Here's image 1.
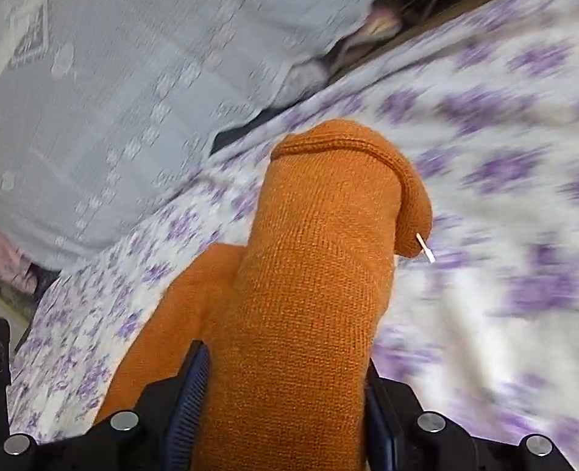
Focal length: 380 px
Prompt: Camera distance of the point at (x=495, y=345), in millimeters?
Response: 151 millimeters

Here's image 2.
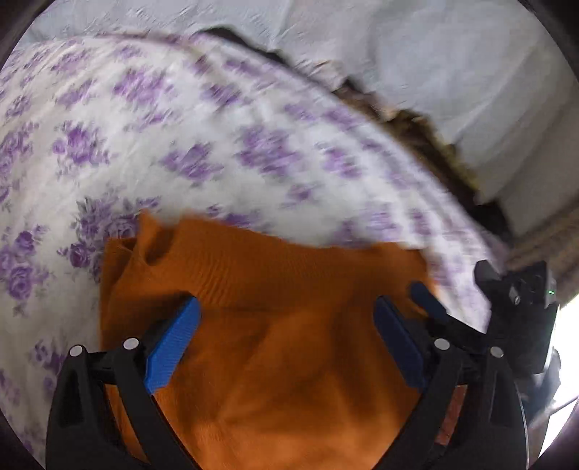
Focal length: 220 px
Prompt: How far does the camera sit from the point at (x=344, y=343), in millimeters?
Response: 138 millimeters

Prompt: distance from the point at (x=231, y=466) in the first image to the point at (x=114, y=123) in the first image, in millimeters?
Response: 846 millimeters

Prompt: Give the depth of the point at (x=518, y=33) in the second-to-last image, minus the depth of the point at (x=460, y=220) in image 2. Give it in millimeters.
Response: -60 millimeters

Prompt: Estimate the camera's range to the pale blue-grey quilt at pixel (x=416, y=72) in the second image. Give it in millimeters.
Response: 285 millimeters

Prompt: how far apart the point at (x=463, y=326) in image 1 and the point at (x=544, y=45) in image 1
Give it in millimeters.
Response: 286 millimeters

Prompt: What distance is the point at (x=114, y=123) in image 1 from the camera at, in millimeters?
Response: 763 millimeters

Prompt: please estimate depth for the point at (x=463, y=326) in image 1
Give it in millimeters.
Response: 172 millimeters

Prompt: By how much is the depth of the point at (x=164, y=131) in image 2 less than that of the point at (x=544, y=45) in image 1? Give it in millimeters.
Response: 103 millimeters

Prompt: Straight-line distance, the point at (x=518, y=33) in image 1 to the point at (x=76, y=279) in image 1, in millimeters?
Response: 1205 millimeters

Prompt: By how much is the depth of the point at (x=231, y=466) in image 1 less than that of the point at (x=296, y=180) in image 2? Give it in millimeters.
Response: 129 millimeters

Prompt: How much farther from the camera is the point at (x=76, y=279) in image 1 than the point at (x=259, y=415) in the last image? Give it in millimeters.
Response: 930 millimeters

